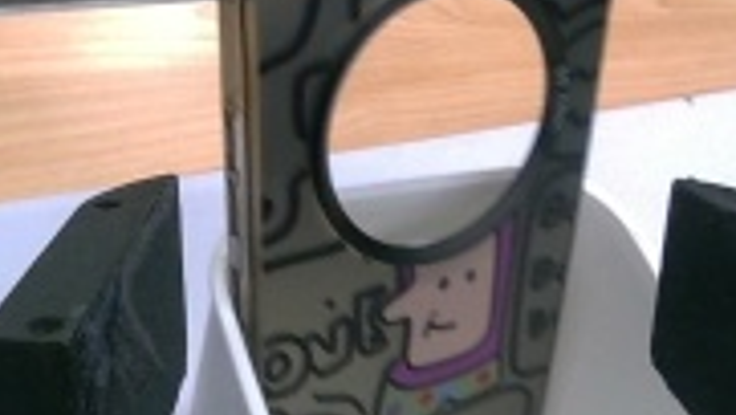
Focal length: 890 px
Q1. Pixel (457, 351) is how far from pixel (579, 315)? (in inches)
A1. approx. 1.5 in

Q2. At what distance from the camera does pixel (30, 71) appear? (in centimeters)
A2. approx. 32.4 cm

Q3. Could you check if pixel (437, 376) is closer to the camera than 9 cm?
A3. no

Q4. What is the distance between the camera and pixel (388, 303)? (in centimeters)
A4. approx. 17.0 cm

